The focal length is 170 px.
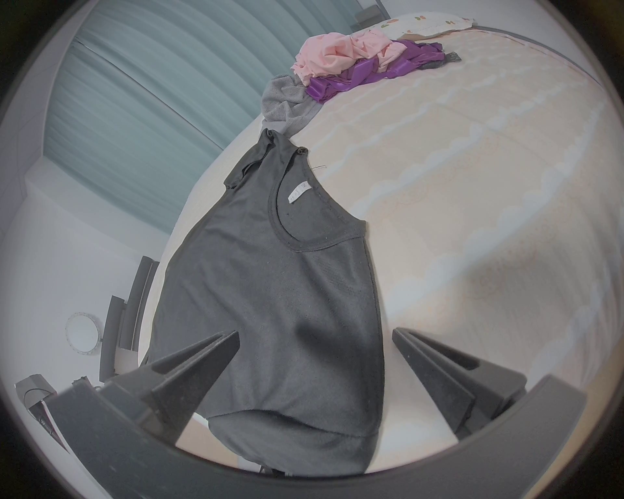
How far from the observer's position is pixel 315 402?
84mm

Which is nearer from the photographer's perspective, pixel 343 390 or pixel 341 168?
pixel 343 390

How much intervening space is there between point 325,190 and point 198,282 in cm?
25.9

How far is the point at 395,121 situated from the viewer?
0.155 metres

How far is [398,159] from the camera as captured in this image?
0.434 ft

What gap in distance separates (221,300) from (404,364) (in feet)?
0.655

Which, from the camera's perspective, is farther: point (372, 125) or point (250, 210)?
point (250, 210)

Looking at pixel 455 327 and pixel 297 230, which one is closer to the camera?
pixel 455 327

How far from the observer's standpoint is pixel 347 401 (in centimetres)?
7.6

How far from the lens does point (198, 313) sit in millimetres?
214

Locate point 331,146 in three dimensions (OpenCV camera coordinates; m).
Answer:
(0.027, -0.136, 0.201)

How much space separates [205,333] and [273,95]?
1.481 feet

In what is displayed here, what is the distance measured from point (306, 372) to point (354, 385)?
3.4 cm

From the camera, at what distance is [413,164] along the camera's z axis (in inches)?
4.76

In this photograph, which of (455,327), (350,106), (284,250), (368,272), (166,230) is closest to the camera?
(455,327)

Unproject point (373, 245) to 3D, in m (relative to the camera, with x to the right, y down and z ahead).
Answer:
(0.044, -0.003, 0.115)

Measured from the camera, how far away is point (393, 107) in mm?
168

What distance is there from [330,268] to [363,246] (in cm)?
2.9

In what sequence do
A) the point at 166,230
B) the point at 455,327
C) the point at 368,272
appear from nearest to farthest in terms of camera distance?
1. the point at 455,327
2. the point at 368,272
3. the point at 166,230

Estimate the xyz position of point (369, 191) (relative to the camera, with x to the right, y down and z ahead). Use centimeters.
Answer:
(5.0, -5.0, 13.7)

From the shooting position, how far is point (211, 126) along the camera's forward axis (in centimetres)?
111.8

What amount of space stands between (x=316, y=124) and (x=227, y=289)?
30.9cm

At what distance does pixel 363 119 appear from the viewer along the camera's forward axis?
191 millimetres
